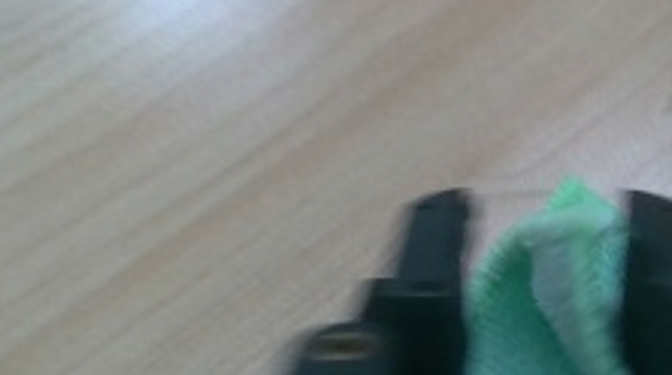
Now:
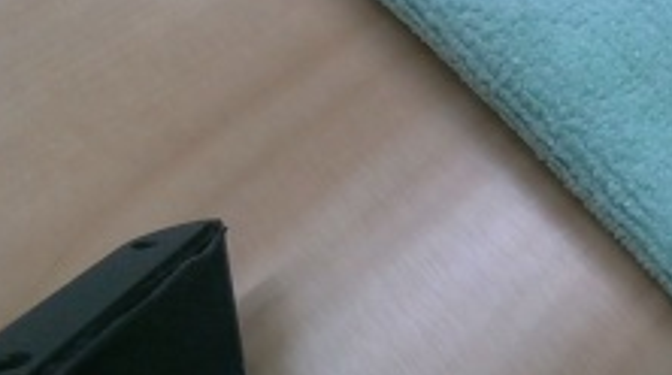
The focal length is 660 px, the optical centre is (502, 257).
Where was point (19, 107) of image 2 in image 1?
out of view
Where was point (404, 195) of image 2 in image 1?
out of view
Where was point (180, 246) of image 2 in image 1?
on the gripper
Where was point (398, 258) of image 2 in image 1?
out of view
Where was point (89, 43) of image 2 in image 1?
out of view
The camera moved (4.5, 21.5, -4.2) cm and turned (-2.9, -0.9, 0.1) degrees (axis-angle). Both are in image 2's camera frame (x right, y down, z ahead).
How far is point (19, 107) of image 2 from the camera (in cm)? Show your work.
In image 1: out of view, so can't triangulate
Estimated depth ≈ 11.3 cm
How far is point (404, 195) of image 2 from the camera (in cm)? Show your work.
In image 1: out of view, so can't triangulate
Estimated depth ≈ 10.9 cm
